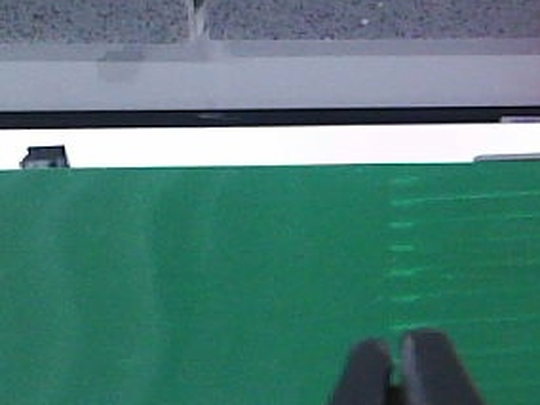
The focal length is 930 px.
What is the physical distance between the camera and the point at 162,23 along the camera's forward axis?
1.743ft

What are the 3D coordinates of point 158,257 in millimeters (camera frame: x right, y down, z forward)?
(-38, 19, 337)

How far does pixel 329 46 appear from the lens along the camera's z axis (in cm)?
54.8

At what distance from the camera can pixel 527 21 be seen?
1.662 feet

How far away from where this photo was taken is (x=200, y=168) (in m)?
0.387

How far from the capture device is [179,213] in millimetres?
360

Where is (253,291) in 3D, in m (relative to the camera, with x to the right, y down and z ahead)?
(-0.005, 0.029, 0.314)

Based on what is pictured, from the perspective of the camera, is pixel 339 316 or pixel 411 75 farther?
pixel 411 75

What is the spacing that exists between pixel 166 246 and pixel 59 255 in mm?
37

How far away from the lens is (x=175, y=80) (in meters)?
0.576

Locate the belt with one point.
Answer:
[227,293]

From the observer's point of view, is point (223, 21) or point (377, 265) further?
point (223, 21)

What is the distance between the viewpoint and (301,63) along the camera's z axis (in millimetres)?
558

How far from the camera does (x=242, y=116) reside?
0.581 metres

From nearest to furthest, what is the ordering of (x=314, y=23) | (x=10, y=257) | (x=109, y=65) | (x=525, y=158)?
(x=10, y=257), (x=525, y=158), (x=314, y=23), (x=109, y=65)

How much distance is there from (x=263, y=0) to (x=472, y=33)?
0.389 ft

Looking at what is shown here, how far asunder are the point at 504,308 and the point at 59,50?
0.362 meters

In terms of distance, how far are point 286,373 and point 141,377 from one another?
1.66 inches
